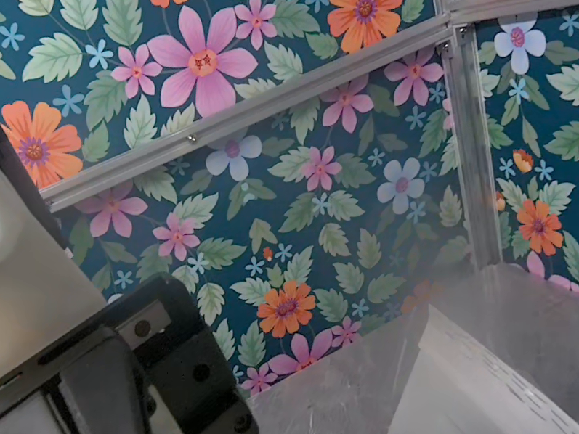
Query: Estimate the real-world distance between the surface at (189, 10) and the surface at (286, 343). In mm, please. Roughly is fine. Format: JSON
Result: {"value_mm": 504}
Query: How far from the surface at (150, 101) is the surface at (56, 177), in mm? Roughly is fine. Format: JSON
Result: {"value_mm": 157}
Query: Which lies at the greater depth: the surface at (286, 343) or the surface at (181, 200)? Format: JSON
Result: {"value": "surface at (286, 343)"}
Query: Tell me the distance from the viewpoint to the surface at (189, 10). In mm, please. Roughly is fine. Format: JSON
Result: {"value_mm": 662}
